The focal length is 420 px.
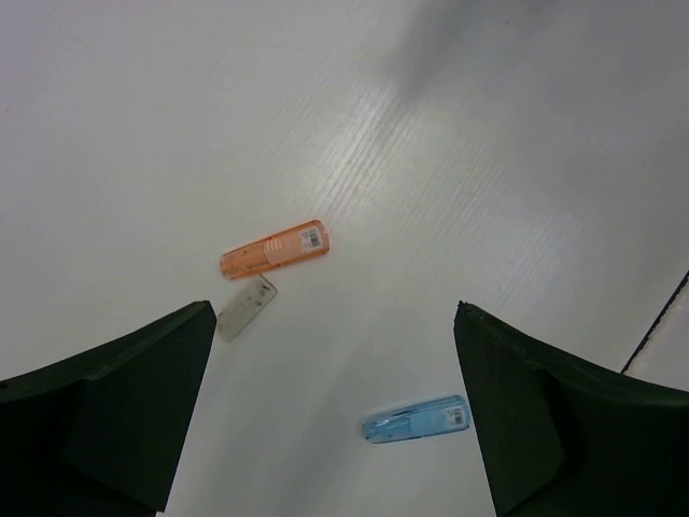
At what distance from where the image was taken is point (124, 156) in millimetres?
320

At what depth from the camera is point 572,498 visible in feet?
0.245

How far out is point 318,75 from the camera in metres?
0.322

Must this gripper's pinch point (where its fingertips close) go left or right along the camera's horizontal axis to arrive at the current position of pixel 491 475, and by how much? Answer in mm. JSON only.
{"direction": "right", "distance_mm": 45}

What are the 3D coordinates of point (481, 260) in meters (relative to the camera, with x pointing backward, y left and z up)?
(-0.335, -0.106, -0.001)

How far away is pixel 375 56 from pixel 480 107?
9.1 cm

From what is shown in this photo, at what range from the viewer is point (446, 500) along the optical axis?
34.5 cm

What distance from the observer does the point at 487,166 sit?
33.2cm

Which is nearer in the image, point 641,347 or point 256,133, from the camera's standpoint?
point 256,133

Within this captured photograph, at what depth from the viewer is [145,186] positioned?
322mm

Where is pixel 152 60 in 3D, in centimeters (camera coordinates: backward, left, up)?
(-31.7, 14.9, 15.0)

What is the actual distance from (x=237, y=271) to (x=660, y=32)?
0.382 metres

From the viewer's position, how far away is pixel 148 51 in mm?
316

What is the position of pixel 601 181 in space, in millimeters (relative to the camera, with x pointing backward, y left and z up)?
(-336, -203, 62)

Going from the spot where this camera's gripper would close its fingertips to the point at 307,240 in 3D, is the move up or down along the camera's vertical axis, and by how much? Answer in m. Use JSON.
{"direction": "up", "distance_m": 0.032}

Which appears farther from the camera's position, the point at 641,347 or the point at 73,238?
the point at 641,347

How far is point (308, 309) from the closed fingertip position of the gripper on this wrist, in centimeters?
18.5

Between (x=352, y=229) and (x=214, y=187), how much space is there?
4.36 inches

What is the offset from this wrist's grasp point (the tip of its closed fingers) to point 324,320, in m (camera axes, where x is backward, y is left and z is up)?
(-0.184, 0.012, -0.030)

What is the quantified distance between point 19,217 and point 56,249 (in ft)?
0.119

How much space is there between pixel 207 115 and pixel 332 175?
0.105 metres

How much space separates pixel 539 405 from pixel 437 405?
0.871 feet

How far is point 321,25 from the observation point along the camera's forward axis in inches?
12.62

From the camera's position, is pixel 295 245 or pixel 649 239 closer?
pixel 295 245

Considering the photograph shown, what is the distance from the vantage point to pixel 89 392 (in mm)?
80
